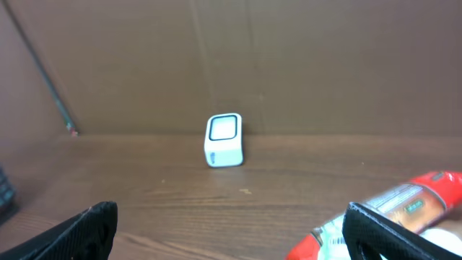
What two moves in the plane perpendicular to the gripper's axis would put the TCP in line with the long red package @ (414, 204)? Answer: 25.3 cm right, then 15.5 cm down
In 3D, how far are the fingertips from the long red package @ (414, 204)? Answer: 34.5 cm
